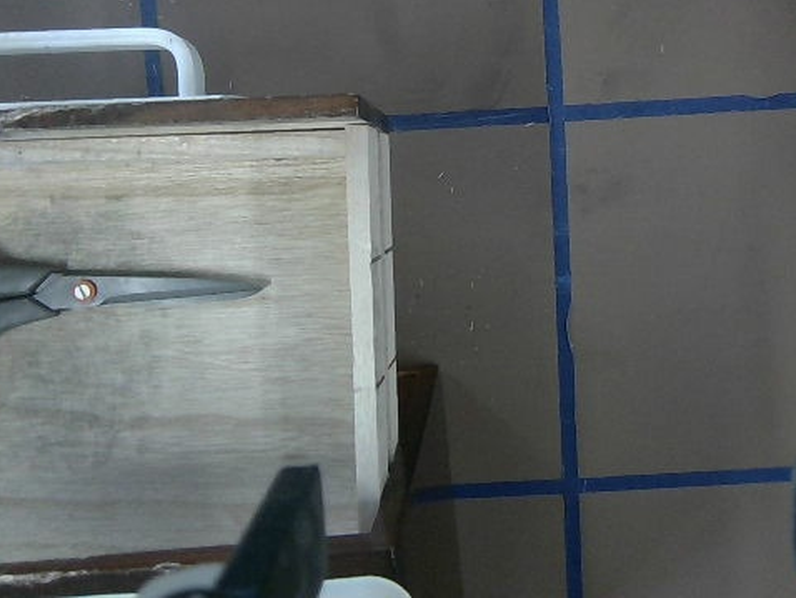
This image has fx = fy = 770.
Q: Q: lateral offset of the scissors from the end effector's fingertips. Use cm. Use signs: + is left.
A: +24.1
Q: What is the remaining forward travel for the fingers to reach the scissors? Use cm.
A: 19.5
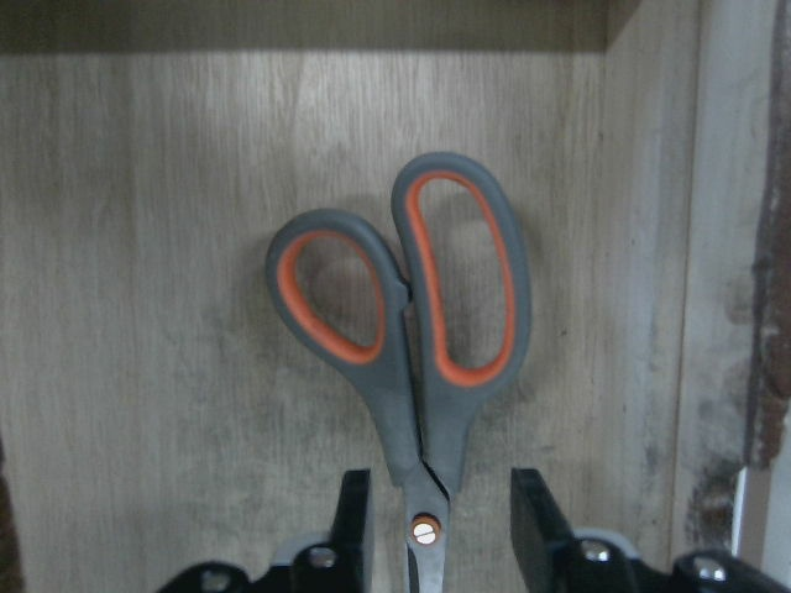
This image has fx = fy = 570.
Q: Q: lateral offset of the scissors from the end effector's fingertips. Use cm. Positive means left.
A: +0.3
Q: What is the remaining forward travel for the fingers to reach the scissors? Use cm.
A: 3.7
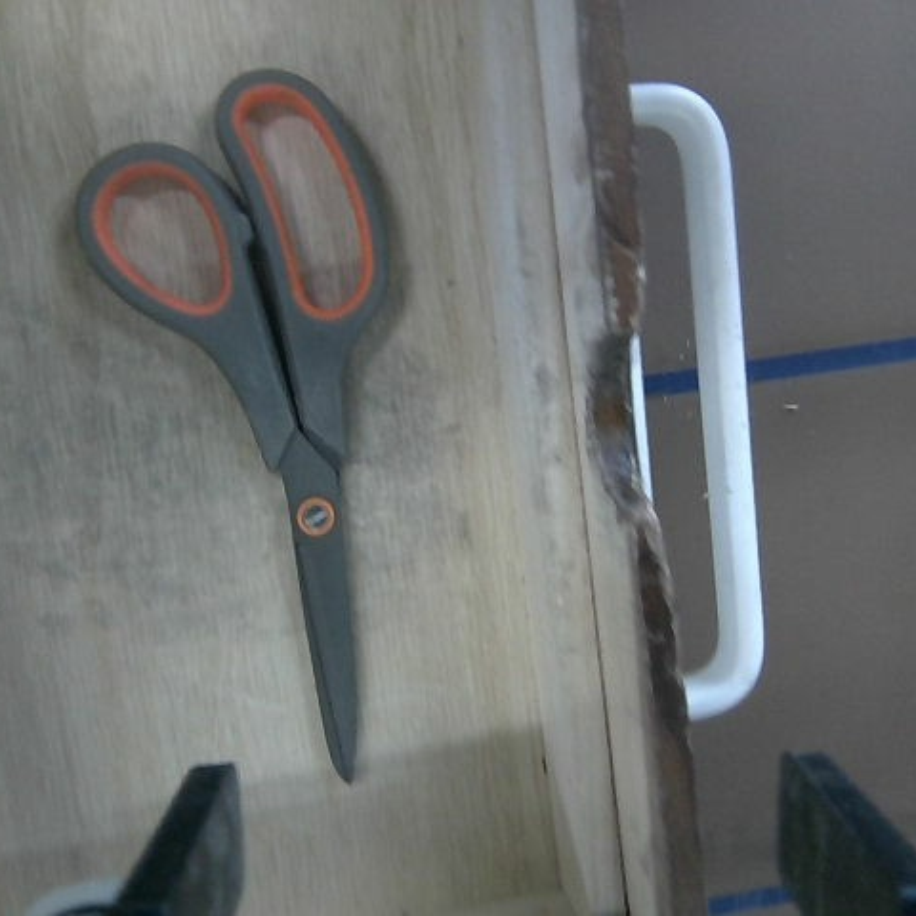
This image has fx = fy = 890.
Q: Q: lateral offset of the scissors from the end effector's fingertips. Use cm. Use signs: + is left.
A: +5.5
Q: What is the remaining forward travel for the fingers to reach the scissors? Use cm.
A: 9.2
